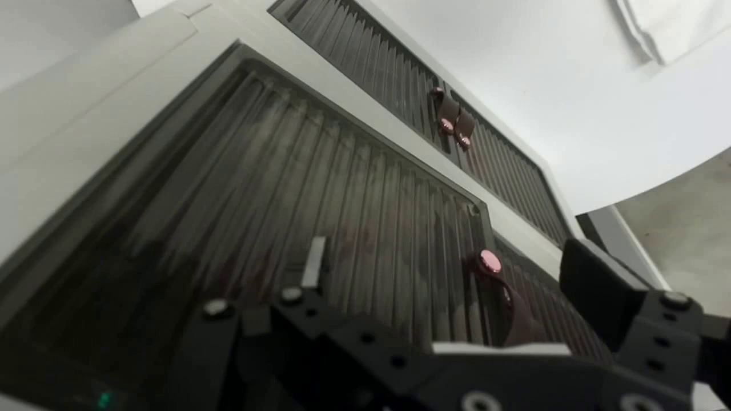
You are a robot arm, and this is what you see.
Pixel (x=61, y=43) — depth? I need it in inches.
23 inches
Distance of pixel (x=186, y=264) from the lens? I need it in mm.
144 millimetres
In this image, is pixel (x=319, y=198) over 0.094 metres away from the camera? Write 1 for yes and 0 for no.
1
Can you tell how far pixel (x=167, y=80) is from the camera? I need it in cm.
19 centimetres
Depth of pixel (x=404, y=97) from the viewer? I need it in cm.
39 centimetres
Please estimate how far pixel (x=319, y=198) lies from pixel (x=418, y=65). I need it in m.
0.33 metres
